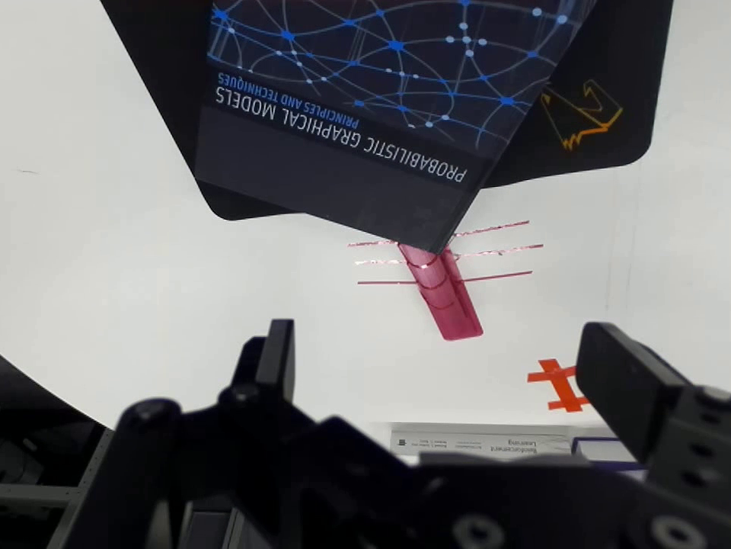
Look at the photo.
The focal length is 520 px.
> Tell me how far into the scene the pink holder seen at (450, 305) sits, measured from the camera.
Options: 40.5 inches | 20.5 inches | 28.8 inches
20.5 inches
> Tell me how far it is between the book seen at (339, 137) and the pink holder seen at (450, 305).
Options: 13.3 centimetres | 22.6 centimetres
22.6 centimetres
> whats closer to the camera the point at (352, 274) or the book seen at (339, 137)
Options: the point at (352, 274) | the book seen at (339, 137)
the book seen at (339, 137)
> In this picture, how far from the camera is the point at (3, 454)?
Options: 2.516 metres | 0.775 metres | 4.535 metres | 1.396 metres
2.516 metres
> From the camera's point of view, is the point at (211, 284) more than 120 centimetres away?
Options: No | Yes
No
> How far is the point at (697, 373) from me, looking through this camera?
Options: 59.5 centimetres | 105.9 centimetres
59.5 centimetres
